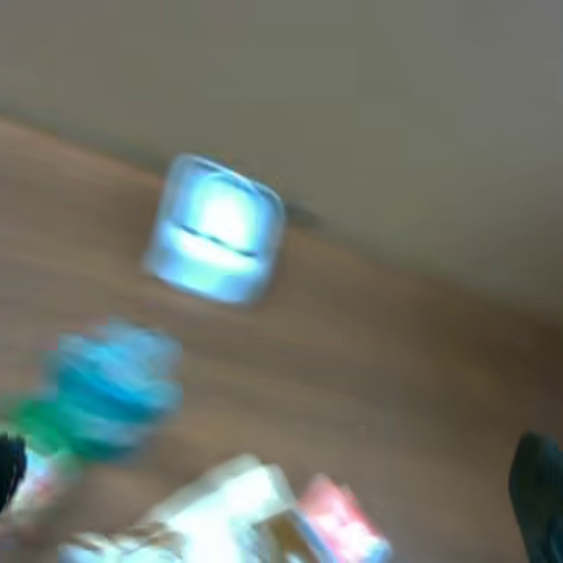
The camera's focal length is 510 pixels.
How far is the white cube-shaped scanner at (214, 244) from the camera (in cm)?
57.1
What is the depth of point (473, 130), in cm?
59.0
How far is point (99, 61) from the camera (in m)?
0.532
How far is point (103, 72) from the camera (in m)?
0.541
